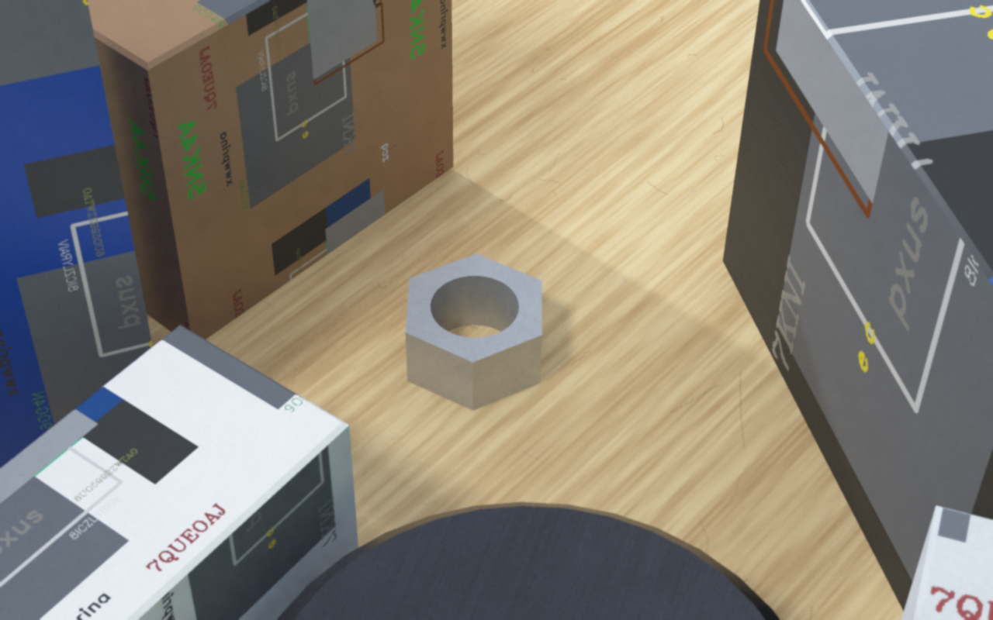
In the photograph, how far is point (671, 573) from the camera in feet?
0.83

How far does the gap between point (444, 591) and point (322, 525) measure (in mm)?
29

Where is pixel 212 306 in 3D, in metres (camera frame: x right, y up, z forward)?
(-0.055, 0.001, 0.331)

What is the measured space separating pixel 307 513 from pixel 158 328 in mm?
87

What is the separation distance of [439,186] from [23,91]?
13.4cm

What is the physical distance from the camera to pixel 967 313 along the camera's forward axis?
24.8 cm

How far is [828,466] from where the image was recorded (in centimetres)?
31.5

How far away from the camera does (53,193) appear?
0.26 metres

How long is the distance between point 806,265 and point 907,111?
0.05 metres

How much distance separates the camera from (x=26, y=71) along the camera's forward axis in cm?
24.7

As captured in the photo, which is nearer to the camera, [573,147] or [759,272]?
[759,272]

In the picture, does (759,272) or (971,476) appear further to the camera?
(759,272)

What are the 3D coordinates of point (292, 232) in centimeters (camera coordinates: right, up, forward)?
(-4.1, 1.6, 34.0)

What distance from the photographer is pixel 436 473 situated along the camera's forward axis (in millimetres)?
312

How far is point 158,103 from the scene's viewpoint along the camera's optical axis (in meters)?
0.29

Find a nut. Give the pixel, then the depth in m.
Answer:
(474, 304), 0.336 m

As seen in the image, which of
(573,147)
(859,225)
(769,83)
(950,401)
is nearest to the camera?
(950,401)

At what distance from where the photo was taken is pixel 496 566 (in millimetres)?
254
